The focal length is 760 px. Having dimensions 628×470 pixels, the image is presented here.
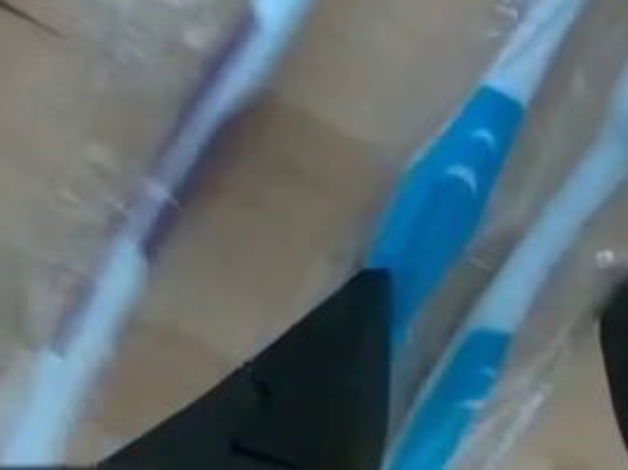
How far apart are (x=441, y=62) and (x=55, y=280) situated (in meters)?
0.076

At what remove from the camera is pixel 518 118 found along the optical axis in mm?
97

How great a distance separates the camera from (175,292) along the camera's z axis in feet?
0.435

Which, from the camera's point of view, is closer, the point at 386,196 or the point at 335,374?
the point at 335,374

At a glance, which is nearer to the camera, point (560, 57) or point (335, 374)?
point (335, 374)

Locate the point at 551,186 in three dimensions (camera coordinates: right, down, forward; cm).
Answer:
(3.3, -0.7, 10.4)

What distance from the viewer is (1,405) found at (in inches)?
6.06

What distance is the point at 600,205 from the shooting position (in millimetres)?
102

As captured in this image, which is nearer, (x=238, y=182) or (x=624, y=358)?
(x=624, y=358)

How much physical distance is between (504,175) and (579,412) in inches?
1.82

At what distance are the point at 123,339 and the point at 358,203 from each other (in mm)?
50

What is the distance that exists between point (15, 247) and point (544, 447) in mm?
95

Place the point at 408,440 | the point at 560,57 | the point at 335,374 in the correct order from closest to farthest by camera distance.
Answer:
1. the point at 335,374
2. the point at 560,57
3. the point at 408,440

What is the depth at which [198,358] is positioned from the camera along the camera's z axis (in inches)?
5.35

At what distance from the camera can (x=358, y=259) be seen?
0.394 ft

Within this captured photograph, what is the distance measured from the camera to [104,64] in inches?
4.78

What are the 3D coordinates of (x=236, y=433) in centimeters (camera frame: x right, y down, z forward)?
(-0.6, 1.6, 6.4)

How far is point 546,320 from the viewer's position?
113 millimetres

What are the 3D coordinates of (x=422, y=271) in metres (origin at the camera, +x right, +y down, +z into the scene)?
(0.015, 0.005, 0.106)

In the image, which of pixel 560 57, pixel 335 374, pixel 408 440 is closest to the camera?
pixel 335 374

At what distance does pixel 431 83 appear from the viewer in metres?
0.107

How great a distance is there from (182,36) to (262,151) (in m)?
0.021
